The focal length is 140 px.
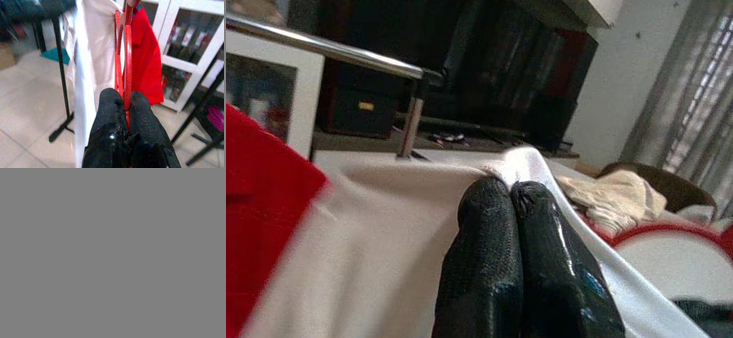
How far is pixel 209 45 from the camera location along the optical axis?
0.852m

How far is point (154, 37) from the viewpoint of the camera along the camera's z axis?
0.366 metres

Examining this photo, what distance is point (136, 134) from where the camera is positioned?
6.1 centimetres

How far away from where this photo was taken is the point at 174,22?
2.901 ft

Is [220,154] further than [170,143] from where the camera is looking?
Yes

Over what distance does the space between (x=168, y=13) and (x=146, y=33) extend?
61.7 centimetres

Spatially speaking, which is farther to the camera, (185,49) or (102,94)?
(185,49)

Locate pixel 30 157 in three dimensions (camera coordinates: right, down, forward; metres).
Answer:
(-0.479, 0.441, 0.842)

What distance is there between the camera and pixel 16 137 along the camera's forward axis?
3.017ft

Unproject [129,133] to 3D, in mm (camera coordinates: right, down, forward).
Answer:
(8, 23, 66)

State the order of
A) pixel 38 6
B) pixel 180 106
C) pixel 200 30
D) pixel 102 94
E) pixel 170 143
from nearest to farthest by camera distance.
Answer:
pixel 170 143 < pixel 102 94 < pixel 38 6 < pixel 200 30 < pixel 180 106

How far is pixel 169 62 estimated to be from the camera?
3.332 ft

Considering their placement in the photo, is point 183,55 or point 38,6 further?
point 183,55

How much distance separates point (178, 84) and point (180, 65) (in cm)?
19.9

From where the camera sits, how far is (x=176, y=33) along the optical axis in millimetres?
953

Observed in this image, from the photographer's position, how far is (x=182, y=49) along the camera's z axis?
37.96 inches

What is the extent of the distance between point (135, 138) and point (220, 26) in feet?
3.299

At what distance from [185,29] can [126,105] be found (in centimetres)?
102.2

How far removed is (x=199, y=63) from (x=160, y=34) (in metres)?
0.318

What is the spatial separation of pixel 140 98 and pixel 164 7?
96.2cm

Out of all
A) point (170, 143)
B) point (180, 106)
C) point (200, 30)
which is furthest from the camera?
point (180, 106)

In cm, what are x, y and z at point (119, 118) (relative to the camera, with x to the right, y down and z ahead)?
(0.4, 1.6, 6.5)

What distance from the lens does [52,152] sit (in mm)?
867
